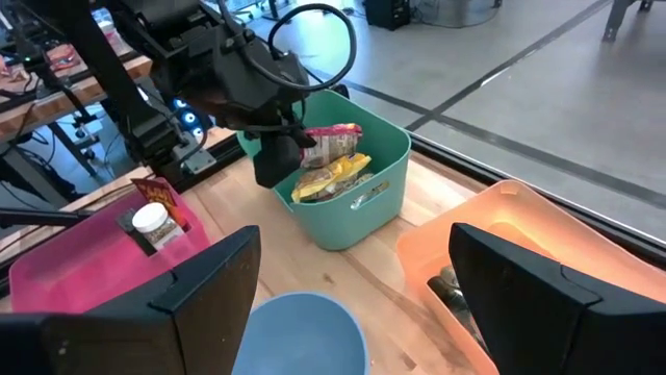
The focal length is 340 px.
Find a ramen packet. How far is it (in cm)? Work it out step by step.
Pixel: (336, 136)
Endpoints: (328, 126), (333, 160)
Apparent span = sqrt((333 - 328)^2 + (160 - 126)^2) = 34 px
True span ≈ 5.2 cm
Depth = focal length * true span / apparent span = 340 * 5.2 / 34 = 52.0 cm
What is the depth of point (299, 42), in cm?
373.0
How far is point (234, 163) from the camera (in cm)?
71.6
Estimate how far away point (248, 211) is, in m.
0.594
